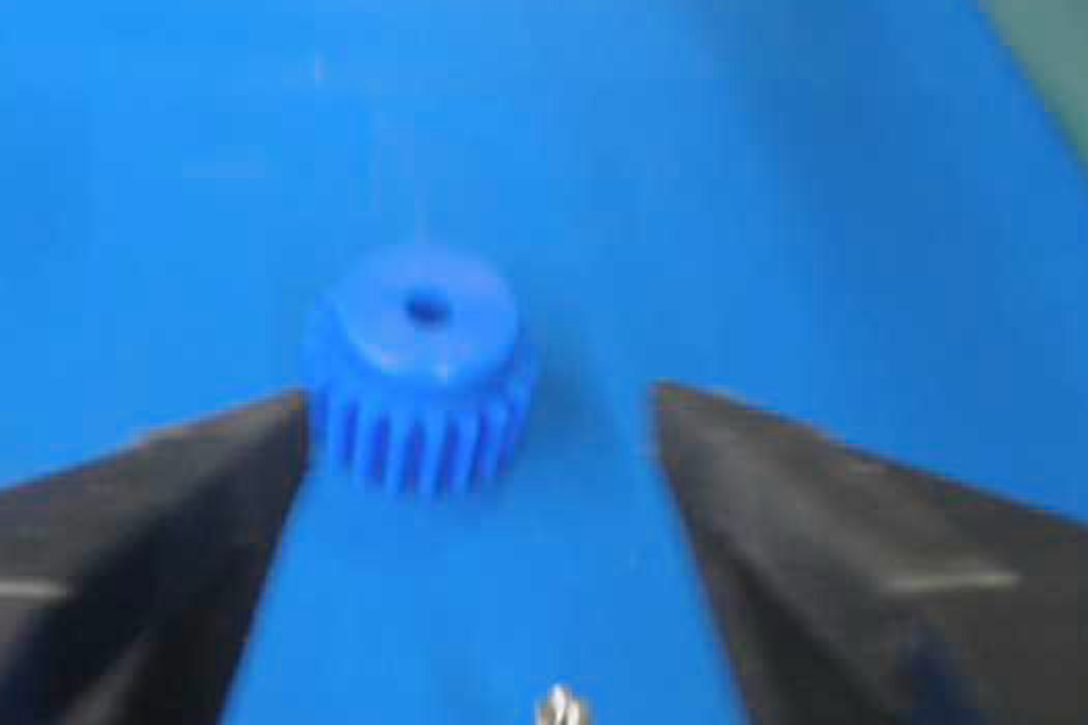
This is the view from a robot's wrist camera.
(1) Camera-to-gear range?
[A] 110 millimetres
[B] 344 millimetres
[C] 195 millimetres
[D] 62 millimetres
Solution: B
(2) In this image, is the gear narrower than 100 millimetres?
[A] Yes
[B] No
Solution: A
